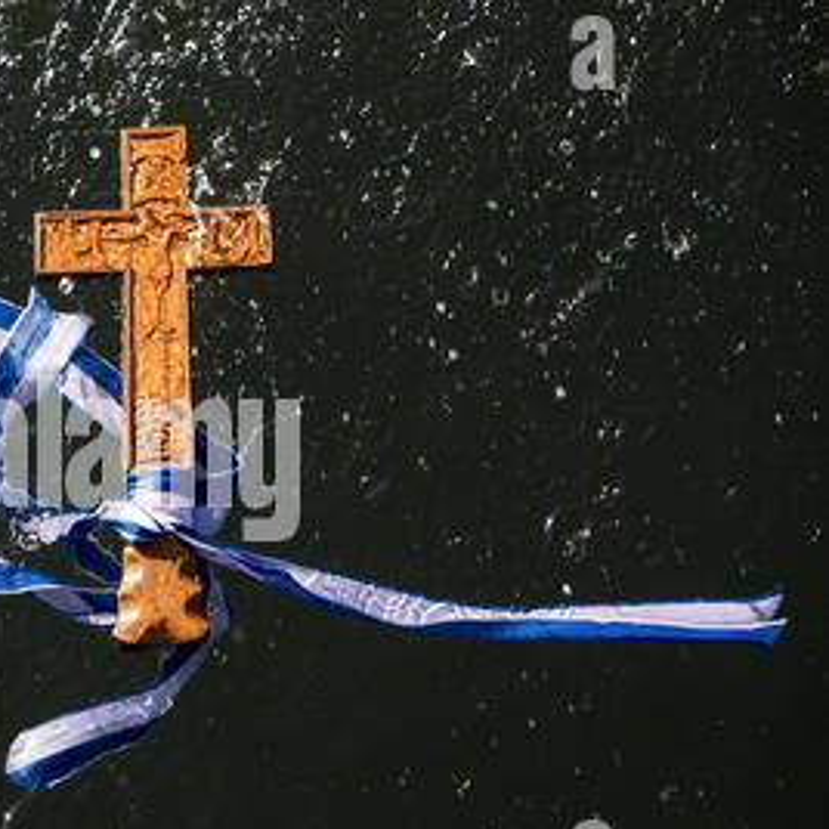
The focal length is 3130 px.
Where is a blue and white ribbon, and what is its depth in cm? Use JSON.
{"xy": [134, 515], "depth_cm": 162.7}
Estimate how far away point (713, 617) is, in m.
1.65
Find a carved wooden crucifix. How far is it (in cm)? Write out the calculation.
Pixel: (156, 344)
Endpoints: (150, 128), (162, 641)
Apparent size = sqrt((162 - 150)**2 + (641 - 128)**2) = 513 px
Real size ~ 27.5 cm
Depth = focal length * real size / apparent size = 3130 * 27.5 / 513 = 167.8 cm
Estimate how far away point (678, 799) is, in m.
1.82
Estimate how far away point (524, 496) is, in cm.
183.9
